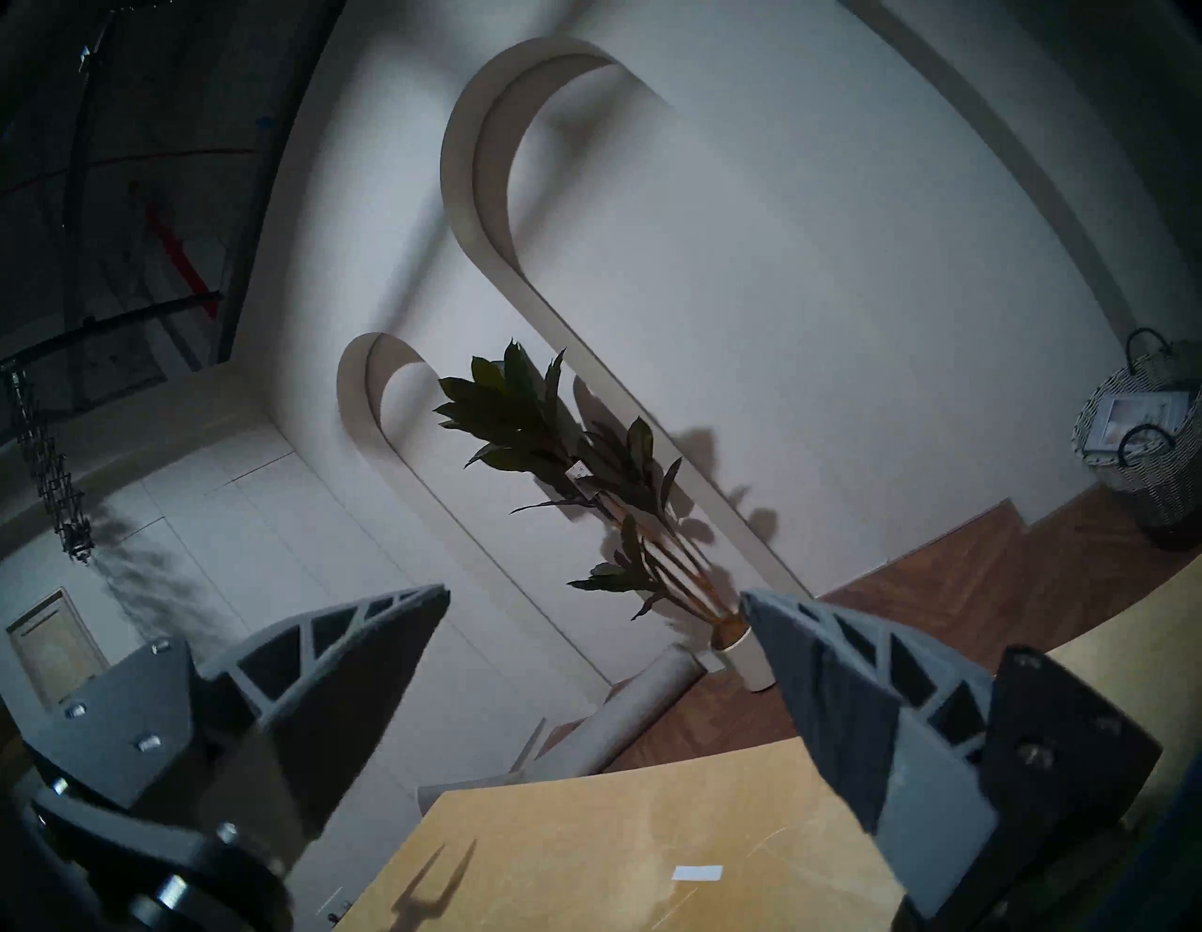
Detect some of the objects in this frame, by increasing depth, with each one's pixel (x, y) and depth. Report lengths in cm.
- white paper piece: [681, 873], 28.3 cm
- green potted plant: [523, 424], 149.9 cm
- white plant pot: [746, 657], 150.0 cm

